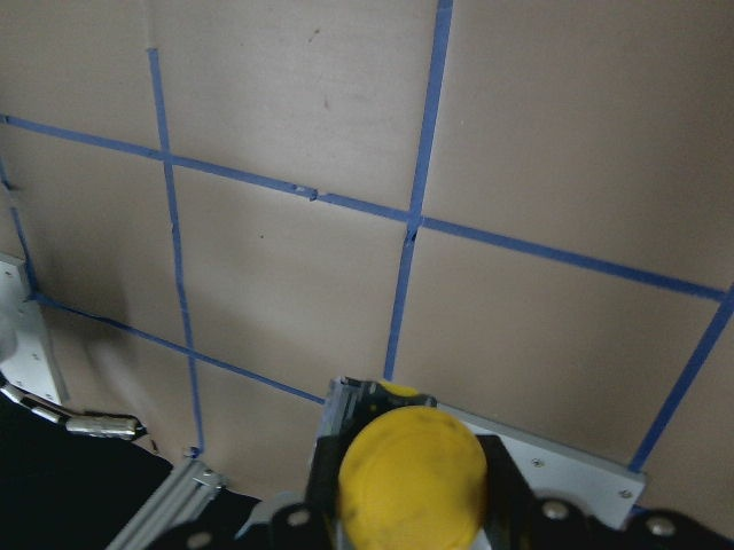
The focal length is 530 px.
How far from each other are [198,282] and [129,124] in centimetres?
17.3

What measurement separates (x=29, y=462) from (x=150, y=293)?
1.433 feet

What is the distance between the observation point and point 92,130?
525mm

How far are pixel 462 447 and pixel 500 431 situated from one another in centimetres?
40.2

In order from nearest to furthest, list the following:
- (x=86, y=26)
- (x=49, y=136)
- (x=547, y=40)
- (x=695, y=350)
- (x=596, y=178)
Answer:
(x=547, y=40)
(x=596, y=178)
(x=695, y=350)
(x=86, y=26)
(x=49, y=136)

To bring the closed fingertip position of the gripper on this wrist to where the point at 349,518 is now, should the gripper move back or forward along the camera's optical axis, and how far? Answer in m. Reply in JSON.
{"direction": "back", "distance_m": 0.031}

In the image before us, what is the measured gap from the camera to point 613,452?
484 mm

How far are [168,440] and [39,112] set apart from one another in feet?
1.530

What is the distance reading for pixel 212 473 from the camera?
760mm

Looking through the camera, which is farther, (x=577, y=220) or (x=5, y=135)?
(x=5, y=135)

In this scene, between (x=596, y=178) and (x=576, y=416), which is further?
(x=576, y=416)

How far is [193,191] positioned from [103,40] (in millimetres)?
149

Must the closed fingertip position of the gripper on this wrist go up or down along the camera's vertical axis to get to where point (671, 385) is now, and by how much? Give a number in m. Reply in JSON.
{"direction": "down", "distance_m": 0.032}

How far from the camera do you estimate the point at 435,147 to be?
0.405 metres

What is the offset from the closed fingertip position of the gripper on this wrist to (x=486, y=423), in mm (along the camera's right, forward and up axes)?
(102, 357, -86)

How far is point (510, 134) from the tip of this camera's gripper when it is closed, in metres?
0.285

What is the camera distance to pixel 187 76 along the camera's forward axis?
45.4 centimetres

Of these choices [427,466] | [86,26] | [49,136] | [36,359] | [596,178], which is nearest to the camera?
[427,466]

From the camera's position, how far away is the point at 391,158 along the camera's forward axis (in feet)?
1.386

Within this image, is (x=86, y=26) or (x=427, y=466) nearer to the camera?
(x=427, y=466)

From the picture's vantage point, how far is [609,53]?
333 mm

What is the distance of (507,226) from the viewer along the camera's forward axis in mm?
415

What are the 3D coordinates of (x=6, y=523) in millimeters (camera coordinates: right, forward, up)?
(-522, 759, -357)

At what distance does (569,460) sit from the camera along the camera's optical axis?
1.625 ft

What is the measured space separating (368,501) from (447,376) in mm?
394

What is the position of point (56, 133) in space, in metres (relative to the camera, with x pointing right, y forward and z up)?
(-0.320, 0.545, 0.145)

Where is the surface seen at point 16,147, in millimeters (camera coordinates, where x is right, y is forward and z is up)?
(-384, 578, 139)
